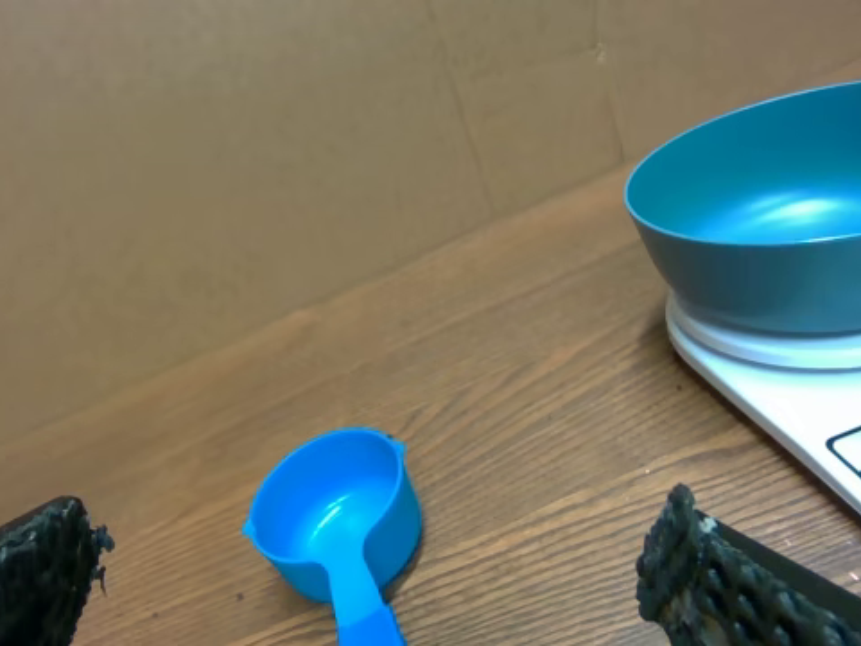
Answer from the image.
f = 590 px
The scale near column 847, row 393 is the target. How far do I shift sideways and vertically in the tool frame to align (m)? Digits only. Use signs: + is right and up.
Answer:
0.205, -0.067
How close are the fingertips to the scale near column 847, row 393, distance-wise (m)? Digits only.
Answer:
0.259
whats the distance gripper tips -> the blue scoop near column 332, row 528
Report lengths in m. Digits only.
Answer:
0.250
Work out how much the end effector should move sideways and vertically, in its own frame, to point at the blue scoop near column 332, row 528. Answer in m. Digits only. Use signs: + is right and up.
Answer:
-0.027, -0.177
